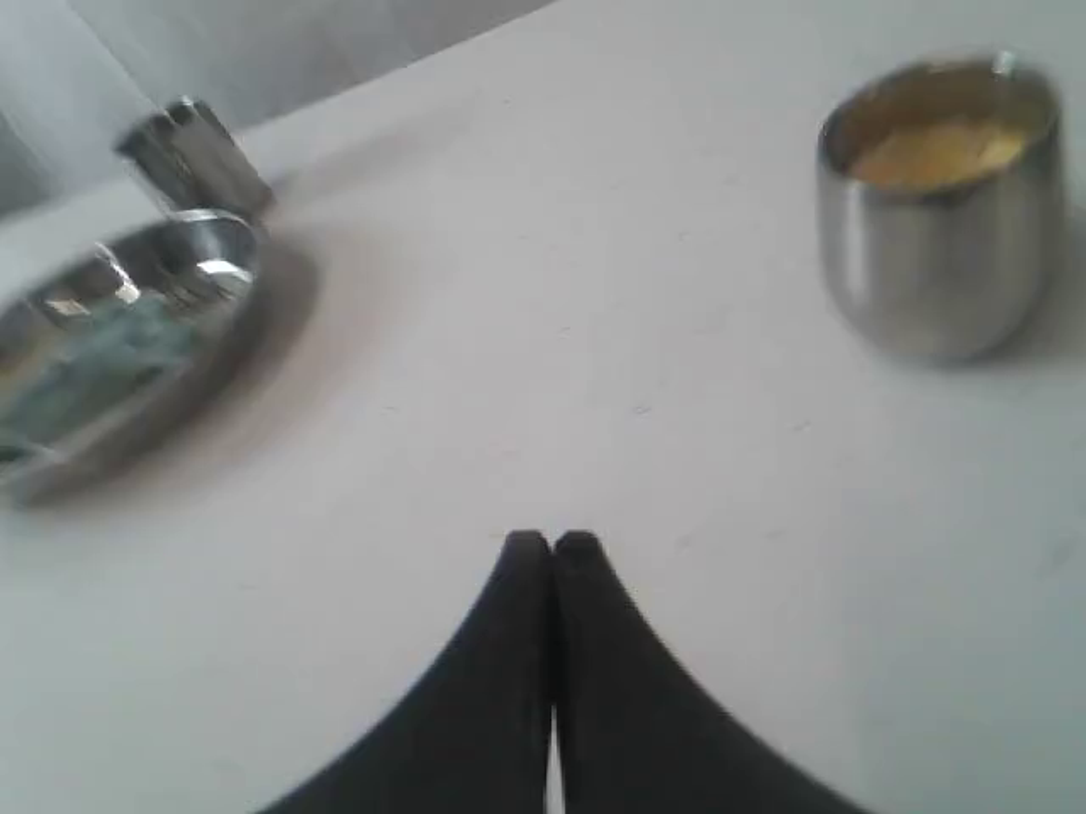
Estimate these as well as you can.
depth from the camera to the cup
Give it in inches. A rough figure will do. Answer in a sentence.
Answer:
It's 9 inches away.
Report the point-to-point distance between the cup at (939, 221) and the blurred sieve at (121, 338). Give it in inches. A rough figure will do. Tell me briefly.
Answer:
~17 inches
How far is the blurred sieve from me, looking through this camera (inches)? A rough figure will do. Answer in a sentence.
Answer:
That's 19 inches.
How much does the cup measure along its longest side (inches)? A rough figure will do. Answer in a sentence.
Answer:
I'd put the cup at 4 inches.
